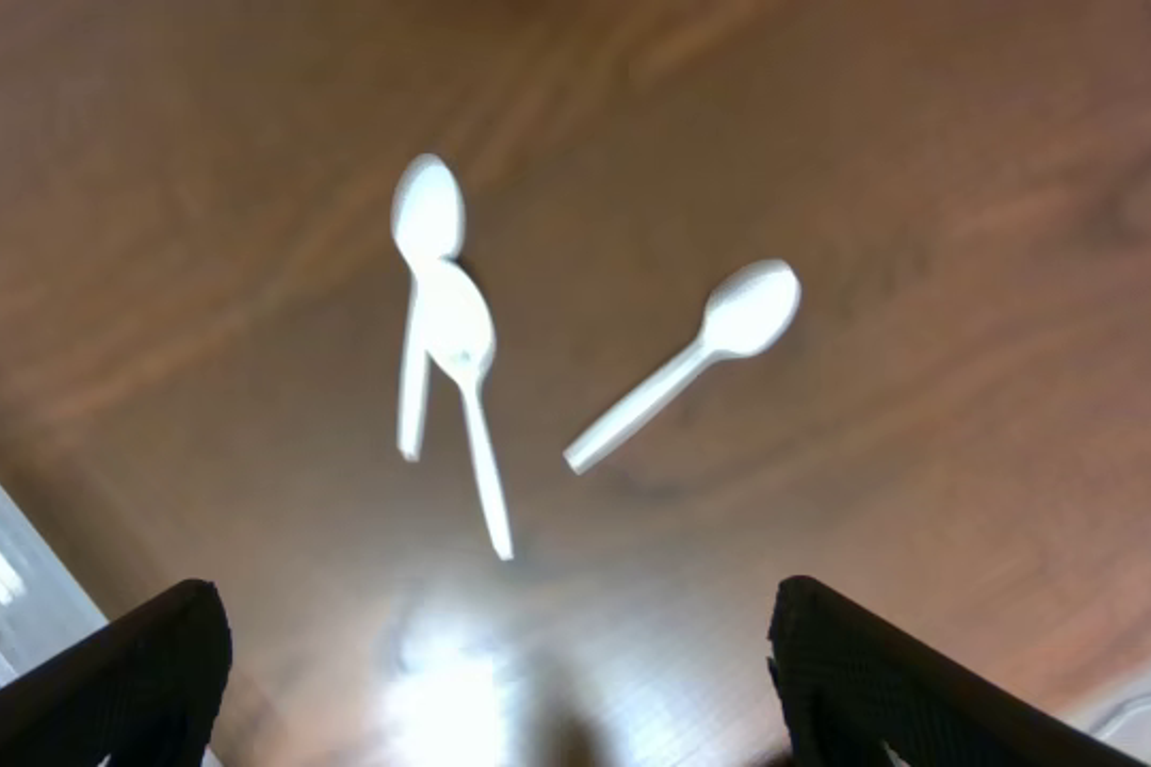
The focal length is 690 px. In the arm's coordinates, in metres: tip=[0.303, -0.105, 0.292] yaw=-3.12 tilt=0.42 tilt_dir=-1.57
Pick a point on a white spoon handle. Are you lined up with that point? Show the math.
White spoon handle: pixel (631, 412)
Spot straight below the gripper: (485, 434)
Error right in the image ≈ 0.085 m
Error up in the image ≈ 0.012 m
Image right, in the arm's axes = (cos(yaw), sin(yaw)) = (cos(-3.12), sin(-3.12)) = (-1.000, -0.022)
Image up, in the arm's axes = (-sin(yaw), cos(yaw)) = (0.022, -1.000)
Move = error right * image right + error up * image up = 0.085 * (-1.000, -0.022) + 0.012 * (0.022, -1.000) = (-0.085, -0.014) m
Target = tip + move = (0.303, -0.105) + (-0.085, -0.014) = (0.218, -0.119) m
Distance to move = sqrt((-0.085)^2 + (-0.014)^2) = 0.086 m
Lined up (within 0.02 m)? 0.086 >= 0.02, so no
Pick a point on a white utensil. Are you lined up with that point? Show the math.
White utensil: pixel (429, 203)
Spot straight below the gripper: (485, 434)
Error right in the image ≈ -0.031 m
Error up in the image ≈ 0.132 m
Image right, in the arm's axes = (cos(yaw), sin(yaw)) = (cos(-3.12), sin(-3.12)) = (-1.000, -0.022)
Image up, in the arm's axes = (-sin(yaw), cos(yaw)) = (0.022, -1.000)
Move = error right * image right + error up * image up = -0.031 * (-1.000, -0.022) + 0.132 * (0.022, -1.000) = (0.034, -0.131) m
Target = tip + move = (0.303, -0.105) + (0.034, -0.131) = (0.337, -0.236) m
Distance to move = sqrt(0.034^2 + (-0.131)^2) = 0.135 m
Lined up (within 0.02 m)? 0.135 >= 0.02, so no
